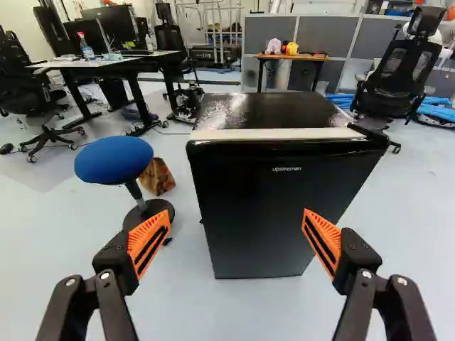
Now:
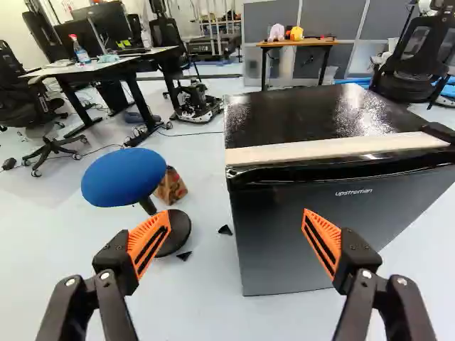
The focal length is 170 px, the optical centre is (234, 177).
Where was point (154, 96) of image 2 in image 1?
[154, 97]
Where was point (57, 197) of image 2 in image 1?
[50, 183]
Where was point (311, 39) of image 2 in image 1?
[304, 54]
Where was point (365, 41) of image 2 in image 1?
[355, 60]
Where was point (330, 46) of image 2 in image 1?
[322, 62]
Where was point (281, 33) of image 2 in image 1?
[277, 47]
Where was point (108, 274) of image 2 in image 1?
on the gripper
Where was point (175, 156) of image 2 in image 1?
[167, 152]
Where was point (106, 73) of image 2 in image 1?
[109, 70]
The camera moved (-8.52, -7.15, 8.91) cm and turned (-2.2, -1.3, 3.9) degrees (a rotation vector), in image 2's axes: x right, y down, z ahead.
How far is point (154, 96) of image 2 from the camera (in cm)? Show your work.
Match in image 1: (154, 97)
Lens distortion: small
With the camera's turn undone = (154, 97) rotated by (2.2, 1.3, -3.9) degrees = (152, 95)
Disparity in x = 152 - 154 = -2 px, too small to triangulate
Depth by eye ≈ 315.8 cm
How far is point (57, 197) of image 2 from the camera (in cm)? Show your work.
Match in image 1: (50, 183)
Lens distortion: too large to triangulate
Depth by eye ≈ 141.3 cm
